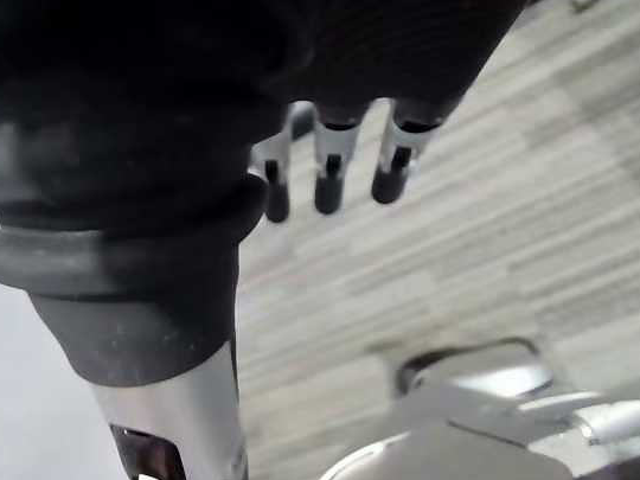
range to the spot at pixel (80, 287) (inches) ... 2.0
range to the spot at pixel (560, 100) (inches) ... 23.1
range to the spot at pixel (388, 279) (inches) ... 23.6
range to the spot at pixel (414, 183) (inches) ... 24.7
